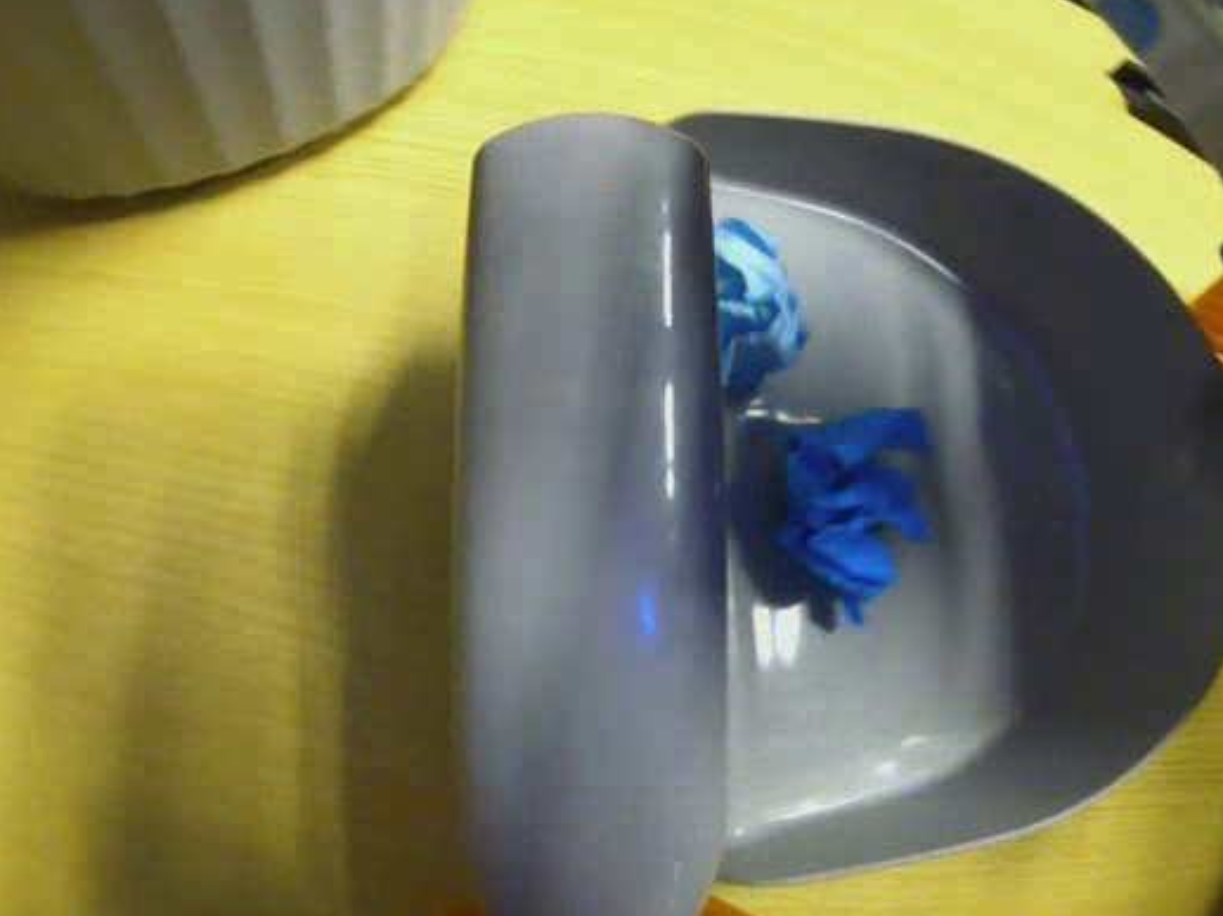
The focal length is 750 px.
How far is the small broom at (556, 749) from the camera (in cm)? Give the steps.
Real size ≈ 3.3 cm
Endpoints: (464, 749), (722, 749)
Size in pixels = 722 - 464 = 258 px
Depth = focal length * real size / size in pixels = 750 * 3.3 / 258 = 9.6 cm
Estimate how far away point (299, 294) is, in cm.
18.7
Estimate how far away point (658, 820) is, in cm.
8.7
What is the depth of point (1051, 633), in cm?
18.8
